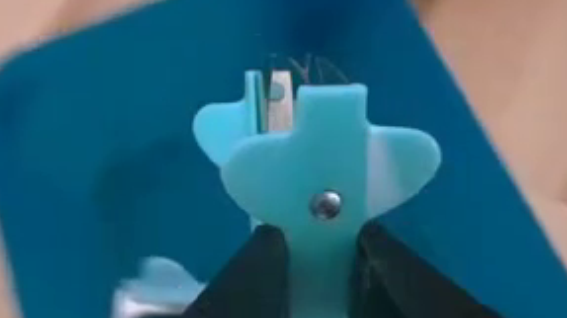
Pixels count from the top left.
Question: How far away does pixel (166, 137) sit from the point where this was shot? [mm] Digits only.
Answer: 238

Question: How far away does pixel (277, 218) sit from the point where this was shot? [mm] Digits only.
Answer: 96

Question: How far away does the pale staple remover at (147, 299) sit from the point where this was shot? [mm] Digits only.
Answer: 206

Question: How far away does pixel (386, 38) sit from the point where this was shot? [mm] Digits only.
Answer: 194

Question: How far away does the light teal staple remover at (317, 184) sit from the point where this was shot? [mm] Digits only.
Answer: 94

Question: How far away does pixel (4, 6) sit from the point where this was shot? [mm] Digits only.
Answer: 266

